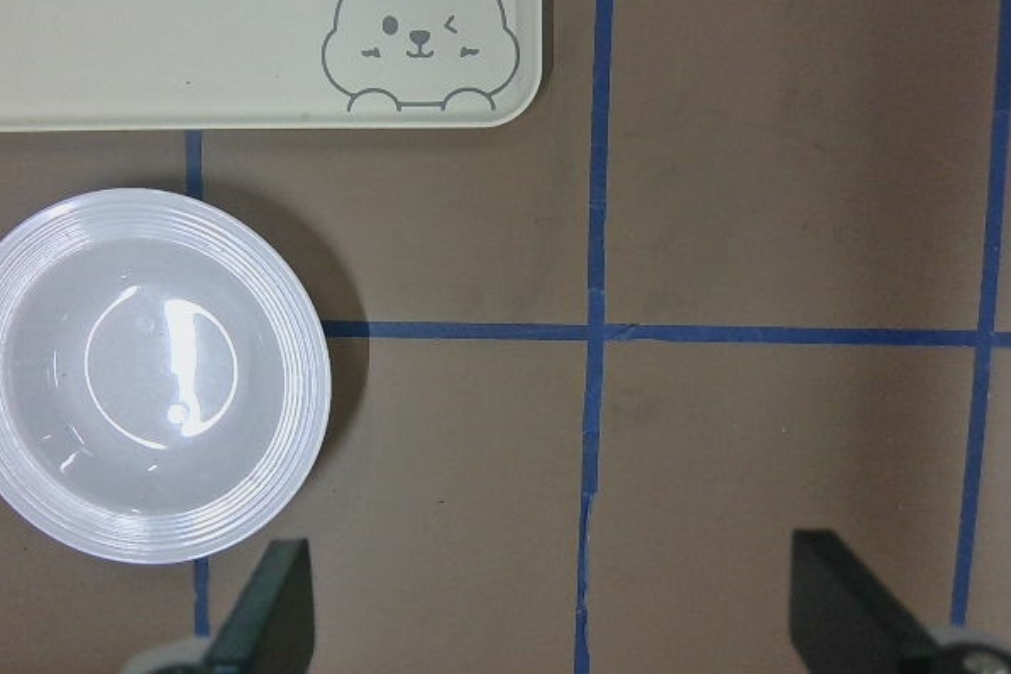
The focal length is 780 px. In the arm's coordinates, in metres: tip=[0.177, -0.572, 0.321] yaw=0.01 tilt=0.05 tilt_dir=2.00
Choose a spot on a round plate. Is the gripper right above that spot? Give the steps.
Round plate: pixel (143, 361)
Going straight down, the gripper lands at: (521, 338)
Error right in the picture ≈ -0.234 m
Error up in the picture ≈ -0.011 m
Picture right, in the arm's axes = (cos(yaw), sin(yaw)) = (cos(0.01), sin(0.01)) = (1.000, 0.010)
Picture up, in the arm's axes = (-sin(yaw), cos(yaw)) = (-0.010, 1.000)
Move = error right × picture right + error up × picture up = -0.234 × (1.000, 0.010) + (-0.011) × (-0.010, 1.000) = (-0.234, -0.013) m
Goal = tip + move = (0.177, -0.572) + (-0.234, -0.013) = (-0.057, -0.585) m
Length of the move = √((-0.234)² + (-0.013)²) = 0.234 m
Lined up (within 0.02 m)? 0.234 ≥ 0.02, so no
